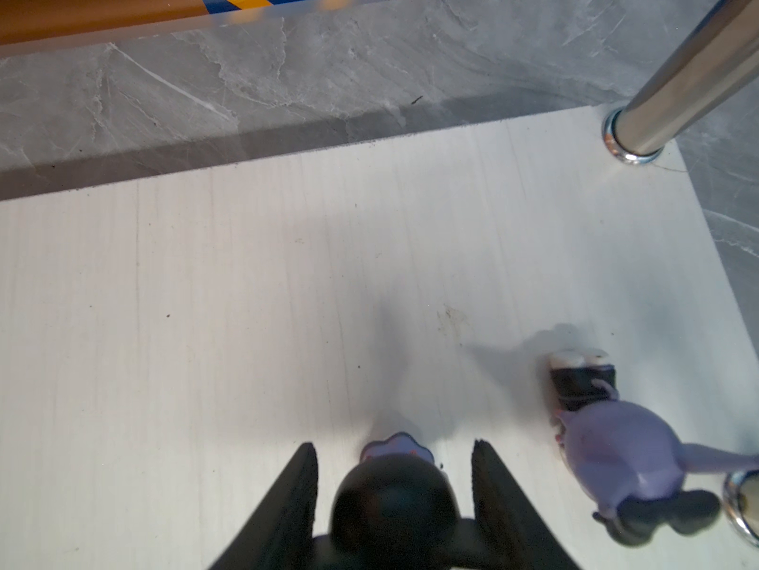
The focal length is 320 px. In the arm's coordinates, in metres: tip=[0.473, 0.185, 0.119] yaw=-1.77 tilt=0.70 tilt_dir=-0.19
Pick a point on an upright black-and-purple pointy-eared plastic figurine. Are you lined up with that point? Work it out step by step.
Upright black-and-purple pointy-eared plastic figurine: at (394, 504)
Where the gripper would land if lowered straight down: (397, 461)
Error right in the picture ~ -0.001 m
Error up in the picture ~ -0.005 m
Picture right, in the arm's axes = (cos(yaw), sin(yaw)) = (cos(-1.77), sin(-1.77)) = (-0.198, -0.980)
Picture up, in the arm's axes = (-sin(yaw), cos(yaw)) = (0.980, -0.198)
Move = error right * picture right + error up * picture up = -0.001 * (-0.198, -0.980) + (-0.005) * (0.980, -0.198) = (-0.005, 0.002) m
Target = tip + move = (0.473, 0.185) + (-0.005, 0.002) = (0.468, 0.187) m
Length of the move = sqrt((-0.005)**2 + 0.002**2) = 0.005 m
Lined up (within 0.02 m)? 0.005 < 0.02, so yes
